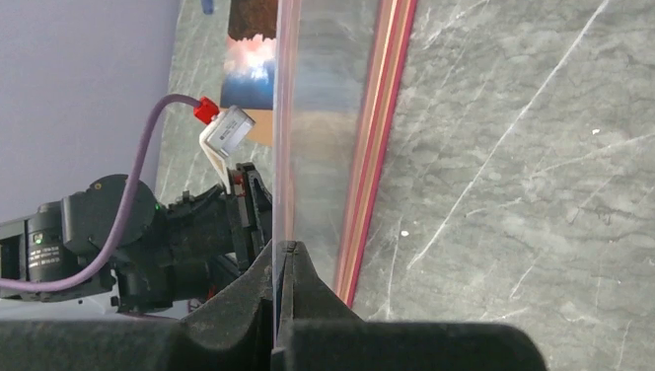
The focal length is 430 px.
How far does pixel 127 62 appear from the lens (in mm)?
765

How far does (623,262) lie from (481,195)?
4.09 inches

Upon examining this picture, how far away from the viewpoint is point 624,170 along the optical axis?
0.28 m

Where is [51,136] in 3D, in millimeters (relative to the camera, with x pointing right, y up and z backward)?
(-478, 84, -711)

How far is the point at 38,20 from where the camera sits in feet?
2.17

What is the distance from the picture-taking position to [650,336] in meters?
0.27

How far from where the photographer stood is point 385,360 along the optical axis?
0.03 meters

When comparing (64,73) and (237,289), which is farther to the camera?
(64,73)

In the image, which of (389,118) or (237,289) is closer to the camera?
(237,289)

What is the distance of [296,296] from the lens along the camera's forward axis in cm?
9.0

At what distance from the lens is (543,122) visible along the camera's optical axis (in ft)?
1.05

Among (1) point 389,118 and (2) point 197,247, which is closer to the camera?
(2) point 197,247

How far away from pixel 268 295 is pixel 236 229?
0.29m

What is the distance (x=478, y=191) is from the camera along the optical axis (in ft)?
1.16

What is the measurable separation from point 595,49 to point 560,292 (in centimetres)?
16.7

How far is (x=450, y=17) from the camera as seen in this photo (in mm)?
377

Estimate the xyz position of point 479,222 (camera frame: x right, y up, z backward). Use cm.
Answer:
(12.2, -3.0, -35.0)

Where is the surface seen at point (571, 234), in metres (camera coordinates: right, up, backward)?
(0.168, -0.034, -0.303)

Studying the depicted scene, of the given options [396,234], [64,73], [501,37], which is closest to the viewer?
[501,37]

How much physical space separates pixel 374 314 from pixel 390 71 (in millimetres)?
235

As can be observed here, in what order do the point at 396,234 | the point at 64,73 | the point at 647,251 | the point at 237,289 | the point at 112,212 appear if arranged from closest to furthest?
1. the point at 237,289
2. the point at 647,251
3. the point at 112,212
4. the point at 396,234
5. the point at 64,73

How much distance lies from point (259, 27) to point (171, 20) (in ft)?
1.05

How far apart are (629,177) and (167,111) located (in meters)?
0.74
